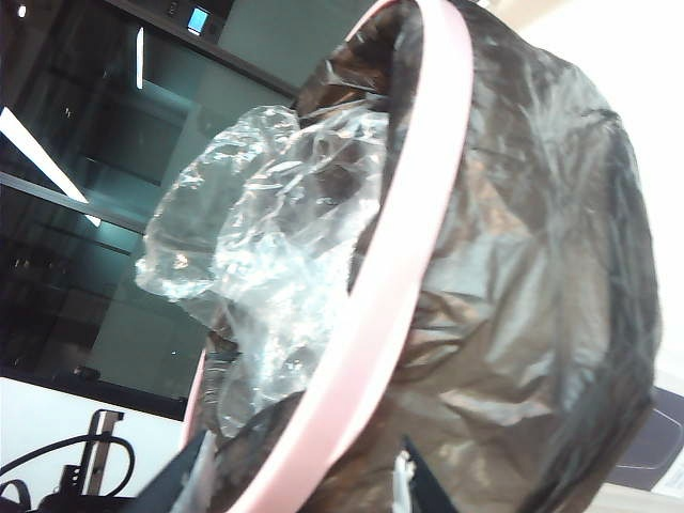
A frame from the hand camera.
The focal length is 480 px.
Depth to the point at (x=141, y=165), please.
2922 mm

For my depth test, please say which of the point at (x=215, y=265) and the point at (x=579, y=418) is the farther object.
the point at (x=215, y=265)

In the actual world, the point at (x=215, y=265) is how far from the point at (x=579, y=418)?
206 mm

Out of the point at (x=423, y=307) and the point at (x=226, y=259), which one is the farther away?
the point at (x=226, y=259)

